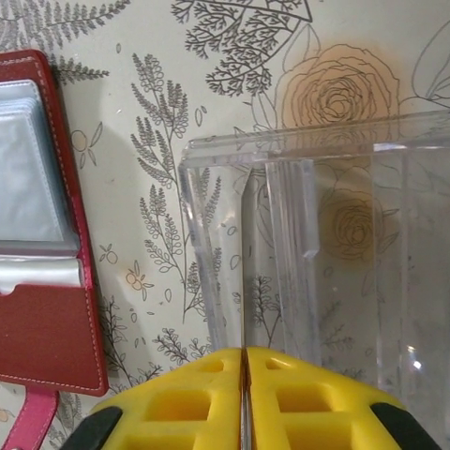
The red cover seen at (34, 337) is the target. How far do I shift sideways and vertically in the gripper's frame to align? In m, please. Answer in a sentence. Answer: The sideways and vertical offset from the gripper's axis to the red cover seen at (34, 337) is 0.104 m left and 0.056 m down.
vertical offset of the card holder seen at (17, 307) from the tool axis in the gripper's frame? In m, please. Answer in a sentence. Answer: The gripper's vertical error to the card holder seen at (17, 307), expressed in its own frame, is 0.041 m down.
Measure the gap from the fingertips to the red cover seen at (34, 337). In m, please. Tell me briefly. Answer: About 0.139 m from the red cover.
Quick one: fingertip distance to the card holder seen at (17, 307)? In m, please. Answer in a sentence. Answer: The card holder seen at (17, 307) is 0.141 m away.
